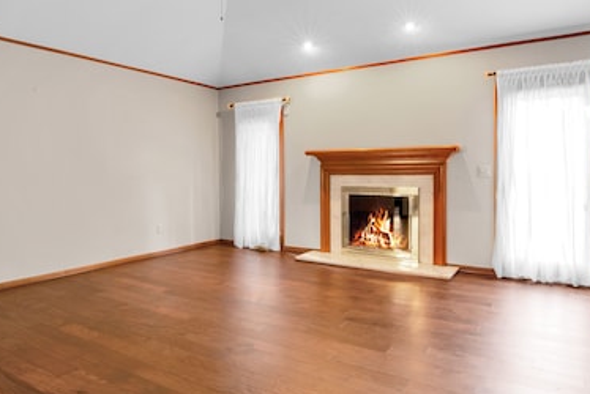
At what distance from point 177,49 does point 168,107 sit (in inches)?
37.5

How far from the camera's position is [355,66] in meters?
5.63

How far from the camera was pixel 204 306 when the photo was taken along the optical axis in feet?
12.6

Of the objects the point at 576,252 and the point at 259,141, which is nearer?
the point at 576,252

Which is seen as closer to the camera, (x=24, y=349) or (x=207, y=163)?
(x=24, y=349)

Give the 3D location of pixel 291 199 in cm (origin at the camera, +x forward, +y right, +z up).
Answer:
(628, -7, -1)

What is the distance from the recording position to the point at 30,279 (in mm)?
4579

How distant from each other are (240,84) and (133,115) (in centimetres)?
182

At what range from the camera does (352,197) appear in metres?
5.77

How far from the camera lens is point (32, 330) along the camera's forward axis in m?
3.27

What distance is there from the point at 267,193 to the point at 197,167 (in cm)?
119

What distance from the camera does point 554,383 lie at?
8.30 ft

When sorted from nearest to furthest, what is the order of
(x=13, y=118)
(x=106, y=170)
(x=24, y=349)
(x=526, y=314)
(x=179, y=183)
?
1. (x=24, y=349)
2. (x=526, y=314)
3. (x=13, y=118)
4. (x=106, y=170)
5. (x=179, y=183)

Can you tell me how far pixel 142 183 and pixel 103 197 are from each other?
61 centimetres

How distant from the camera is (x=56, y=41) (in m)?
4.54

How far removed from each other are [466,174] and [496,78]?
1113 mm

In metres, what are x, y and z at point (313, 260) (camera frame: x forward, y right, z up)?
(5.62, 0.22, -0.81)

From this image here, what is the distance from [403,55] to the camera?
5238 mm

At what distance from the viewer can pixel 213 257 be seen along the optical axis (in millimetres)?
5908

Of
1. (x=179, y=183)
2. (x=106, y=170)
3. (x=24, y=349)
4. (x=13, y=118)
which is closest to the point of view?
(x=24, y=349)

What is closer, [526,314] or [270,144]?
[526,314]

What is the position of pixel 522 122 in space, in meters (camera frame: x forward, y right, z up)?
(4.60, 2.41, 0.81)

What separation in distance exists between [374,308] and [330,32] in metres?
3.14
